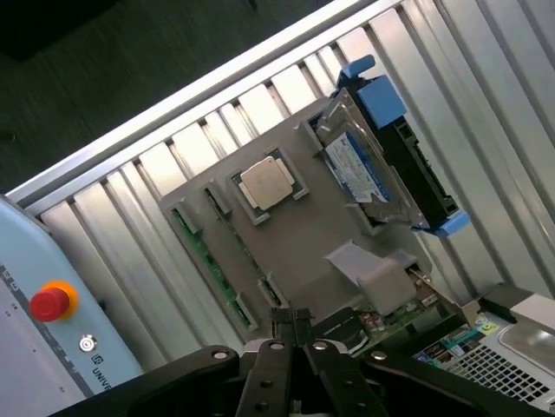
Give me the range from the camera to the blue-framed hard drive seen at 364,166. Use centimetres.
24.8 cm.
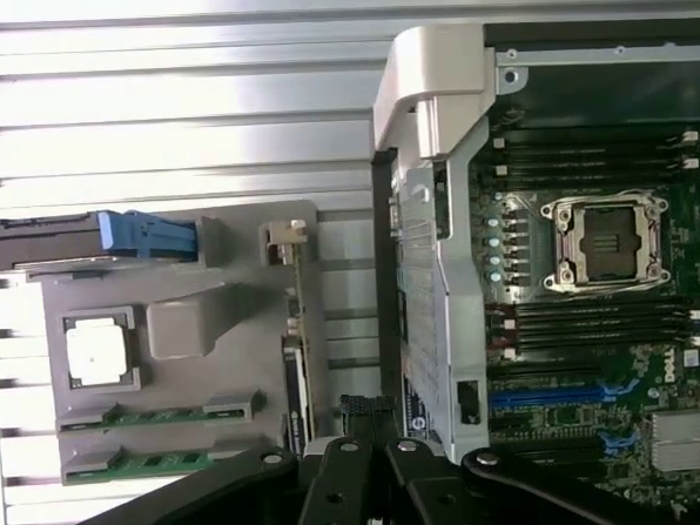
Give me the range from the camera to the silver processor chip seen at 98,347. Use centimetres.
34.5 cm.
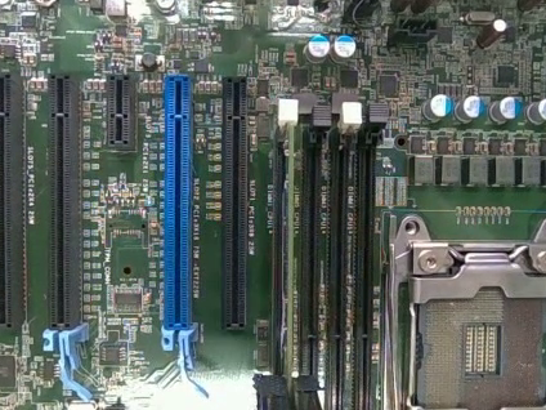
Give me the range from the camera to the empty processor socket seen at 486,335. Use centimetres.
19.2 cm.
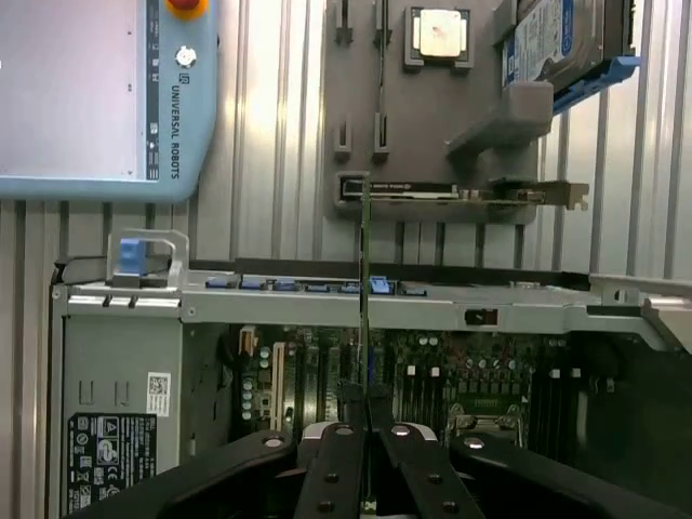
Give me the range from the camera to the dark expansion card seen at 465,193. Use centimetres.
34.7 cm.
